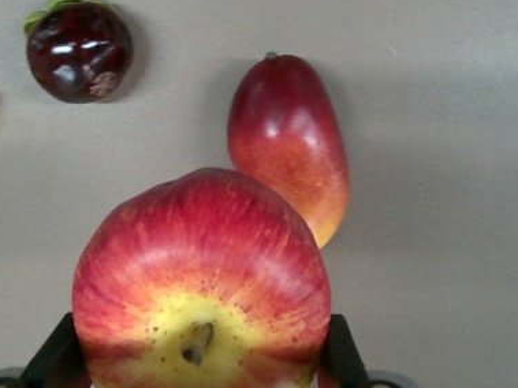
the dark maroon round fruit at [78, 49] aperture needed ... 2.3 inches
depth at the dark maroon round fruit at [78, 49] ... 11.5 inches
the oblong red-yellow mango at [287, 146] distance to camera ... 11.5 inches
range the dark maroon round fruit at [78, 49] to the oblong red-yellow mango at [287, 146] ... 5.0 inches
